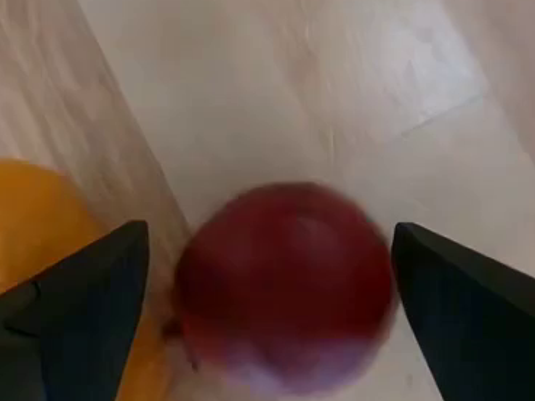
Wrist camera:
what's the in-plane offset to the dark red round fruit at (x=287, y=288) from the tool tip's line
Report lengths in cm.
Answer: 0.2 to the right, 0.4 down
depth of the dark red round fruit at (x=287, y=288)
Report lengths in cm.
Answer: 9.9
